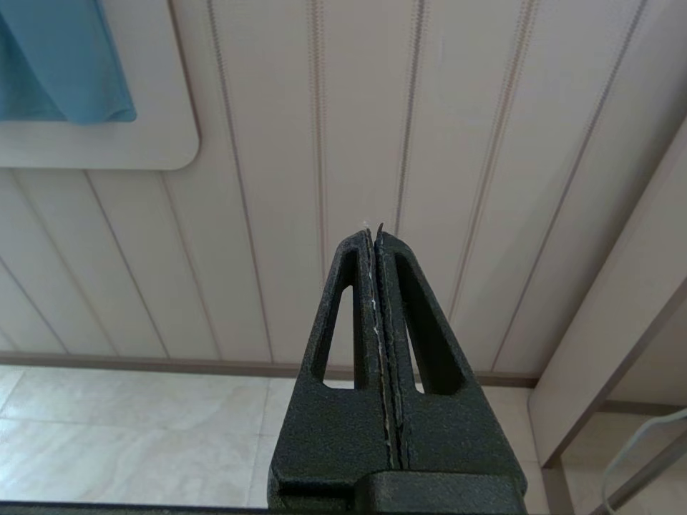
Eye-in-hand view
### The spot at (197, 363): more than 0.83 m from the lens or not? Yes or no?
Yes

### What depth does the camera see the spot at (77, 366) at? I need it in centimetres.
Approx. 110.3 cm

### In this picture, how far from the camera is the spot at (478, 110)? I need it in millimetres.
Approx. 533 mm

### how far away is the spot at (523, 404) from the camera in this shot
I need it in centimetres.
Approx. 101.2 cm

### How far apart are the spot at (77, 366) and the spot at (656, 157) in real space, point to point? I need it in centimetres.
Approx. 121.7 cm

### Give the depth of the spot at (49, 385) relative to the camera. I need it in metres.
Approx. 1.088 m

